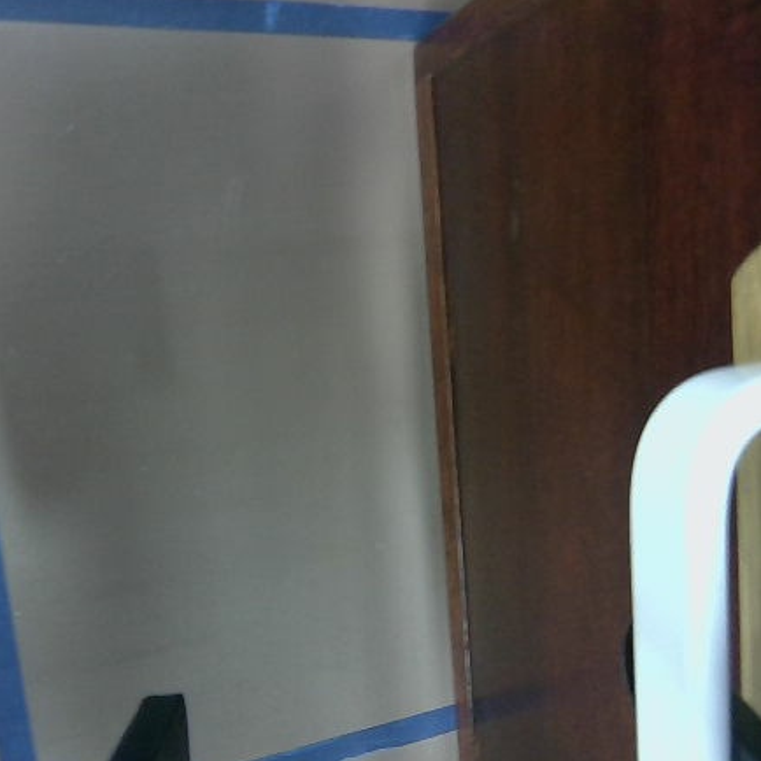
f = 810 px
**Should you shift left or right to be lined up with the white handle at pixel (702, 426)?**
right

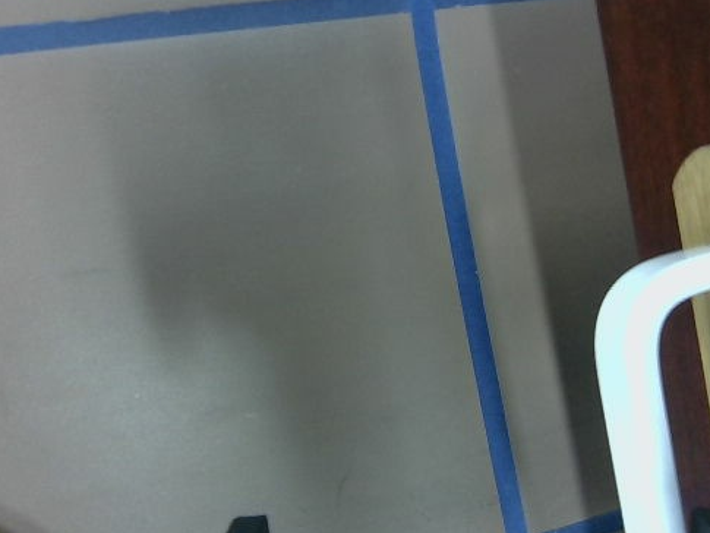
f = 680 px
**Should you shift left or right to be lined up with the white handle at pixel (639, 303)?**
right

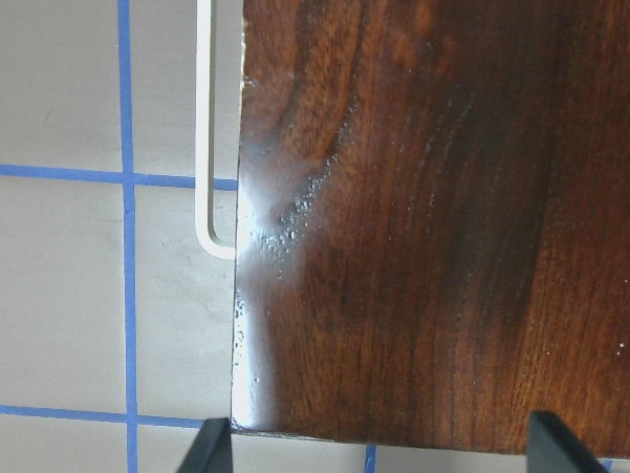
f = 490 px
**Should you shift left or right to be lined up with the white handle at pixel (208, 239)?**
left

